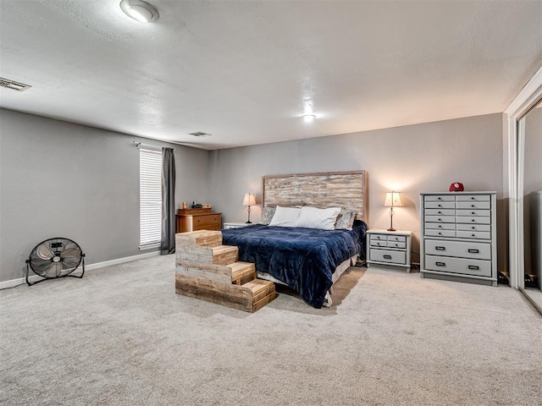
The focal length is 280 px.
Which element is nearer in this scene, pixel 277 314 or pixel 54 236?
pixel 277 314

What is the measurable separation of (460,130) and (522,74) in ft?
5.24

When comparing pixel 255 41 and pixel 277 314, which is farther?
pixel 277 314

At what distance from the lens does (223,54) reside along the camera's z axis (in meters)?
2.36

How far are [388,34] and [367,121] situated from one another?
2.45 m

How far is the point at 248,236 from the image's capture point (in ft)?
12.3

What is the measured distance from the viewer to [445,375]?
1842mm

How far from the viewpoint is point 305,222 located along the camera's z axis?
15.8 feet

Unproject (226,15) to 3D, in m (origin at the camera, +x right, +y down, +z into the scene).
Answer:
(-0.29, -1.24, 1.86)

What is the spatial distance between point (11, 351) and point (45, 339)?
0.71 ft

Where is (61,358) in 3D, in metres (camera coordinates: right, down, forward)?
(-1.55, 1.15, 2.07)

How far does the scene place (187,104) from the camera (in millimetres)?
3602

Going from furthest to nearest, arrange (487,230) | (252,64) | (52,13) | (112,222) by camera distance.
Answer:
1. (112,222)
2. (487,230)
3. (252,64)
4. (52,13)

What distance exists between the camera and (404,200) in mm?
4738

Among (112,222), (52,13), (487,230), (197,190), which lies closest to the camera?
(52,13)

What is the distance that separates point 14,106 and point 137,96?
1.76 metres

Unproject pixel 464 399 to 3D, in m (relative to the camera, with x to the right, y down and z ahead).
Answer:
(1.12, 1.14, 1.62)

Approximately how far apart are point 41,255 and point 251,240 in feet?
9.77

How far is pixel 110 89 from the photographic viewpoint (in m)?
3.09

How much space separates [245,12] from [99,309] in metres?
3.13

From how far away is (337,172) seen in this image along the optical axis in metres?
5.28

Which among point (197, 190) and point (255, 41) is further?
point (197, 190)

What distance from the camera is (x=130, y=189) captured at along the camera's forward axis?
5242 mm
